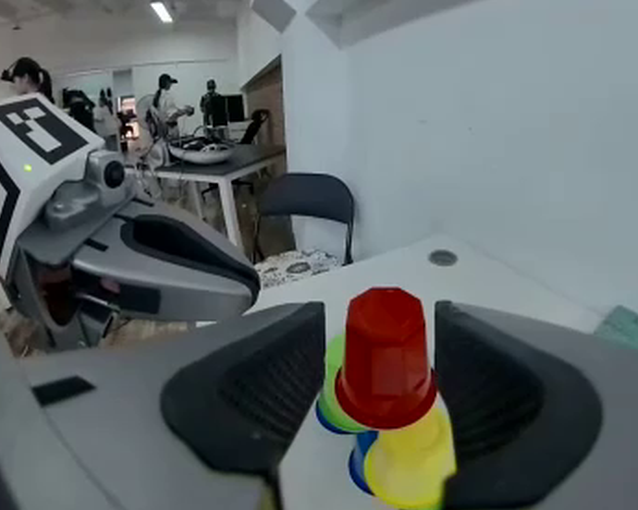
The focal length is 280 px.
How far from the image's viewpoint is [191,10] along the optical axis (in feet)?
11.656

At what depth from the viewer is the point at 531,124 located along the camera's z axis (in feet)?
1.198

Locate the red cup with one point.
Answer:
[385,359]

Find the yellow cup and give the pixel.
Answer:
[417,453]

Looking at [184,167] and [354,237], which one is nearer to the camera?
[354,237]

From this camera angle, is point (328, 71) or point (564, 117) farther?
point (328, 71)

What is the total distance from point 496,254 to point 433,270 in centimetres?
15.3

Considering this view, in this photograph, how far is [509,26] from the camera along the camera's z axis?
0.314 meters

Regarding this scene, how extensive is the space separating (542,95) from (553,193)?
178 millimetres

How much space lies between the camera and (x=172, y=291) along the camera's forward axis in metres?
0.148

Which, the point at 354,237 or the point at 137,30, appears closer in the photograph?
the point at 354,237

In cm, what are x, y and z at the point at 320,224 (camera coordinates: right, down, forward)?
(0.7, -14.1, 133.7)

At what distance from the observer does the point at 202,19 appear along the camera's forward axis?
12.576ft

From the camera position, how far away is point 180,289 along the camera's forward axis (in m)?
0.149

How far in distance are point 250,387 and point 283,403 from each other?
0.024m

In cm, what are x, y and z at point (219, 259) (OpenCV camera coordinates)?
(-6.7, 0.5, 19.3)

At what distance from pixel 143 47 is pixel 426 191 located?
5.851 metres

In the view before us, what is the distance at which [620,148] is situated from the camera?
240mm

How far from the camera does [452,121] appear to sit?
0.546 meters
